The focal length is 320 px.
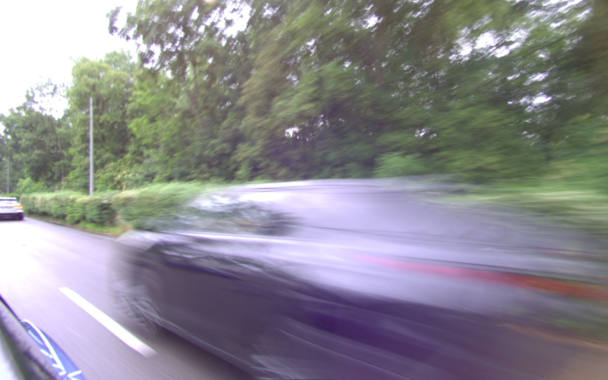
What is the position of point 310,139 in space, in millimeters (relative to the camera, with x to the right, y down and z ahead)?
(773, -3211, 21128)

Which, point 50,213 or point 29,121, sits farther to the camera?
point 29,121

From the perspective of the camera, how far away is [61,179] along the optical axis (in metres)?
51.7

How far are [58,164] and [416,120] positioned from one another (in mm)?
56701

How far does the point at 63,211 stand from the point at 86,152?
19.7m

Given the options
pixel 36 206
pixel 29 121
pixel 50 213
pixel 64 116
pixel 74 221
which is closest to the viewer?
pixel 74 221

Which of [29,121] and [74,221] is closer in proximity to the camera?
[74,221]

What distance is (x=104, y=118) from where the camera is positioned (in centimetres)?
3284

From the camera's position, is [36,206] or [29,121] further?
[29,121]

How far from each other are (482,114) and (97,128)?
3690cm

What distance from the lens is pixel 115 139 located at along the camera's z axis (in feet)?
116

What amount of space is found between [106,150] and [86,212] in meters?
22.0

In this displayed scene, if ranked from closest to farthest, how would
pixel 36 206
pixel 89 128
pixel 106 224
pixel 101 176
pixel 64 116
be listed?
pixel 106 224 < pixel 36 206 < pixel 101 176 < pixel 89 128 < pixel 64 116

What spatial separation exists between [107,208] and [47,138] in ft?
136

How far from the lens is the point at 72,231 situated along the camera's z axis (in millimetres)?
14559

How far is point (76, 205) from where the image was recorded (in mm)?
16048

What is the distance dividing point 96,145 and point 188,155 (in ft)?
50.9

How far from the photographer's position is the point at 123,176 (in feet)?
95.0

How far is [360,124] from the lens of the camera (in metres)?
14.6

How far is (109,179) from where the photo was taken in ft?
99.1

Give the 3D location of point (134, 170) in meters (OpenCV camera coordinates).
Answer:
(-13.63, -1.45, 26.14)

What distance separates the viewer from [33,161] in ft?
143

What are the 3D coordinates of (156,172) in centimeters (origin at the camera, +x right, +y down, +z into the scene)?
(-1143, -131, 2523)
